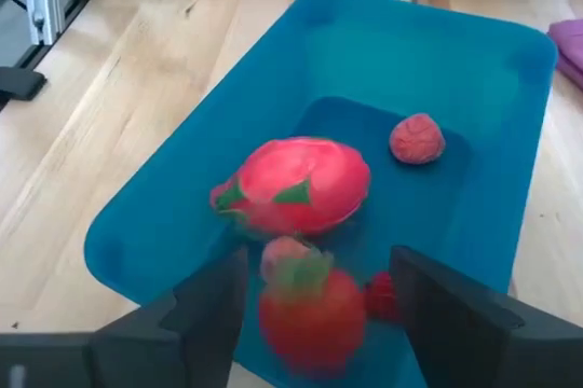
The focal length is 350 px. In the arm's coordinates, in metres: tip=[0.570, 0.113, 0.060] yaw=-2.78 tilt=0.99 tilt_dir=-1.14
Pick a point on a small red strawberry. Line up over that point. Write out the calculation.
Small red strawberry: pixel (378, 292)
Going straight down, the gripper lands at: (324, 278)
Gap right in the picture ≈ 0.024 m
Gap up in the picture ≈ 0.006 m, after correcting for the viewing angle (in raw pixels, the point is below the landing spot)
Picture right, in the arm's axes = (cos(yaw), sin(yaw)) = (cos(-2.78), sin(-2.78)) = (-0.935, -0.354)
Picture up, in the arm's axes = (-sin(yaw), cos(yaw)) = (0.354, -0.935)
Move = gap right * picture right + gap up * picture up = 0.024 * (-0.935, -0.354) + 0.006 * (0.354, -0.935) = (-0.020, -0.014) m
Target = tip + move = (0.570, 0.113) + (-0.020, -0.014) = (0.550, 0.099) m
Length of the move = sqrt((-0.020)^2 + (-0.014)^2) = 0.024 m
Lined up already (within 0.02 m)? 0.024 >= 0.02, so no
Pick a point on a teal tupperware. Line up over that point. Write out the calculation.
Teal tupperware: pixel (356, 64)
Going straight down, the gripper lands at: (324, 278)
Gap right in the picture ≈ 0.027 m
Gap up in the picture ≈ 0.146 m
Picture right, in the arm's axes = (cos(yaw), sin(yaw)) = (cos(-2.78), sin(-2.78)) = (-0.935, -0.354)
Picture up, in the arm's axes = (-sin(yaw), cos(yaw)) = (0.354, -0.935)
Move = gap right * picture right + gap up * picture up = 0.027 * (-0.935, -0.354) + 0.146 * (0.354, -0.935) = (0.026, -0.146) m
Target = tip + move = (0.570, 0.113) + (0.026, -0.146) = (0.596, -0.033) m
Length of the move = sqrt(0.026^2 + (-0.146)^2) = 0.148 m
Lined up already (within 0.02 m)? 0.148 >= 0.02, so no
